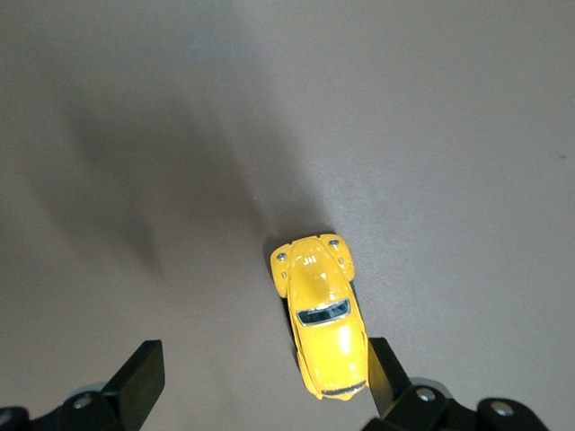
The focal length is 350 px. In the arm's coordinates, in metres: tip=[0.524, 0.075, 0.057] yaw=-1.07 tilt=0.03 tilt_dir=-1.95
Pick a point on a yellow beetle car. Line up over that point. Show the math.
Yellow beetle car: at (323, 323)
Going straight down, the gripper lands at: (269, 301)
Error right in the picture ≈ 0.029 m
Error up in the picture ≈ 0.003 m
Picture right, in the arm's axes = (cos(yaw), sin(yaw)) = (cos(-1.07), sin(-1.07)) = (0.480, -0.877)
Picture up, in the arm's axes = (-sin(yaw), cos(yaw)) = (0.877, 0.480)
Move = error right × picture right + error up × picture up = 0.029 × (0.480, -0.877) + 0.003 × (0.877, 0.480) = (0.017, -0.024) m
Goal = tip + move = (0.524, 0.075) + (0.017, -0.024) = (0.541, 0.051) m
Distance to move = √(0.017² + (-0.024)²) = 0.029 m
Already lined up (within 0.02 m)? 0.029 ≥ 0.02, so no
